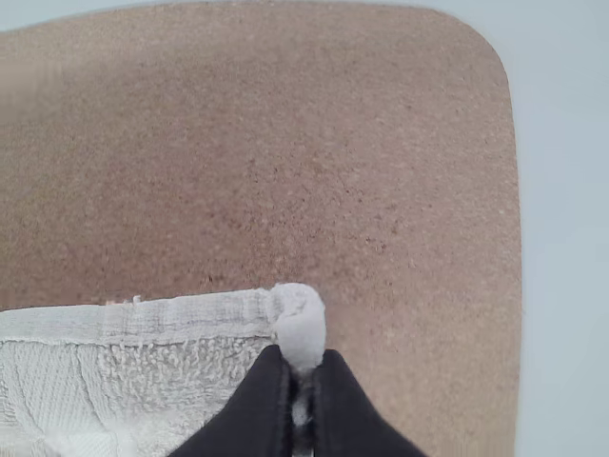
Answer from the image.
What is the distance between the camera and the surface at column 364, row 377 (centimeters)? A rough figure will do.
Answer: Depth: 20 centimeters.
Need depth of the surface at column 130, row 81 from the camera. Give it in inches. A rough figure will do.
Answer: Around 9 inches.
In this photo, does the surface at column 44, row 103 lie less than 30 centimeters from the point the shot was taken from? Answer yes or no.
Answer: yes
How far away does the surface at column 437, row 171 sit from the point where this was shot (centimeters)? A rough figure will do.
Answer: It's 22 centimeters away.
